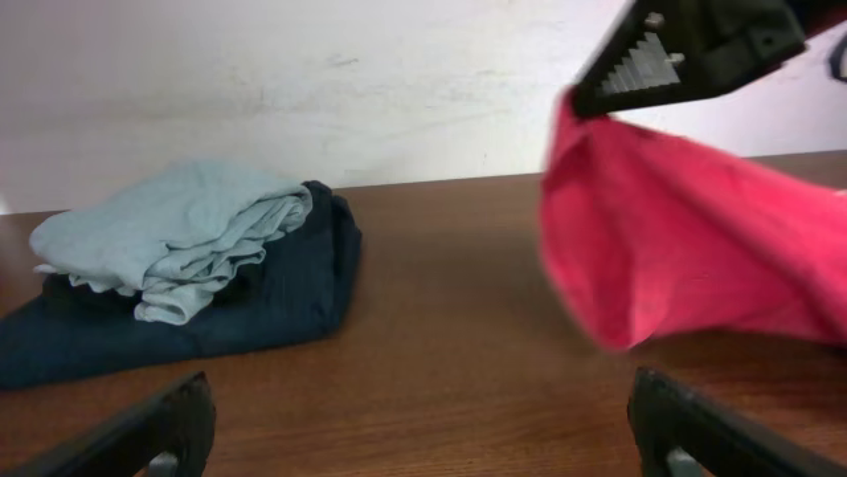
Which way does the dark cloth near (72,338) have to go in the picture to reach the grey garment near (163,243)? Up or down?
Up.
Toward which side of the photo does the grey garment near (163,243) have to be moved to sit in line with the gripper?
Right.
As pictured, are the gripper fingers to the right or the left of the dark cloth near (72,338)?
Right.
